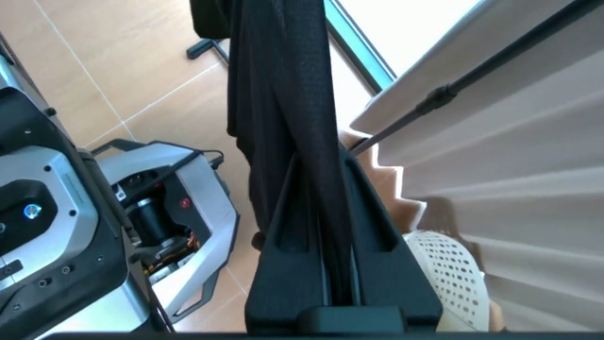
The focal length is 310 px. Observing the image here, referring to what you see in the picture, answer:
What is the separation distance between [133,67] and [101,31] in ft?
0.647

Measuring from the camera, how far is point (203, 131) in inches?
48.83

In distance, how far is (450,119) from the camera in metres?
0.863

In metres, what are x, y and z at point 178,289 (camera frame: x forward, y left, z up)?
(0.903, 0.359, -0.348)

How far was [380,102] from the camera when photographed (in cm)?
106.3

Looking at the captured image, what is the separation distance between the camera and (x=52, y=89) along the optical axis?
116.6cm

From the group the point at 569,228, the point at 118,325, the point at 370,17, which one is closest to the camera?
the point at 118,325

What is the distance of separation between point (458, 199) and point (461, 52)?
578mm

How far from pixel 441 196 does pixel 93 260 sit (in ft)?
3.721

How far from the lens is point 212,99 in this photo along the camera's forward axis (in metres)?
1.260

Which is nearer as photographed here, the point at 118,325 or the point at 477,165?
the point at 118,325

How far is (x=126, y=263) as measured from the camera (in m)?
0.366

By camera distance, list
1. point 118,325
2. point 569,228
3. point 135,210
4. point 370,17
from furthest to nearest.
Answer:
point 370,17 → point 135,210 → point 569,228 → point 118,325

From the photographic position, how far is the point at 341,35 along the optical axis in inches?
53.06

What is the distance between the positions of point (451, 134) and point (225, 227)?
751 mm

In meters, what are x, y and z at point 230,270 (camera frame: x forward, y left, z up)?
(1.202, 0.272, -0.387)

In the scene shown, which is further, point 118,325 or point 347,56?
point 347,56

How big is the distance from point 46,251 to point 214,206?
63.2cm

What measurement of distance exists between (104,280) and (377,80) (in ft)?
4.159

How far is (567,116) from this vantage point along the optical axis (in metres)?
0.585

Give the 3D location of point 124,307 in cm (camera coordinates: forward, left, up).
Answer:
(33.5, 19.5, -15.0)

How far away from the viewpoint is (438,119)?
0.909 meters

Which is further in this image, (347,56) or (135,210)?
(347,56)
